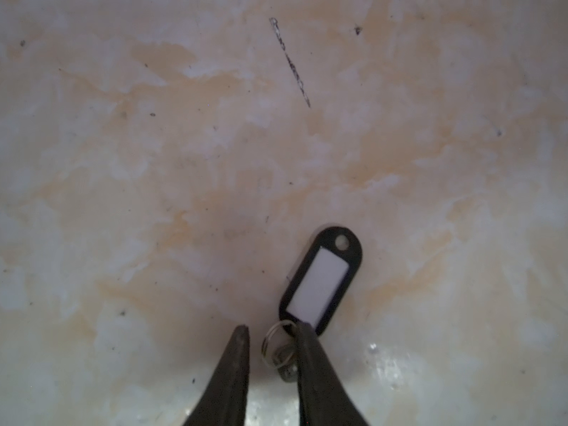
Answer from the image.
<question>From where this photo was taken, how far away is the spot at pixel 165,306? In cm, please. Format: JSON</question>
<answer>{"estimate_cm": 10.1}</answer>
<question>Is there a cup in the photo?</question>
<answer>No, there is no cup in the photo.</answer>
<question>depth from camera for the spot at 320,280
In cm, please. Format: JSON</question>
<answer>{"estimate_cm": 10.6}</answer>
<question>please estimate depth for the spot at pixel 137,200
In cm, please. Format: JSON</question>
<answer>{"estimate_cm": 10.1}</answer>
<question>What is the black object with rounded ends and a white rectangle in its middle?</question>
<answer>It is a key tag with a blank white label.</answer>
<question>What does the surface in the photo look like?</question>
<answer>It is a smooth, shiny, pale surface with tan marbled patches and small dark specks.</answer>
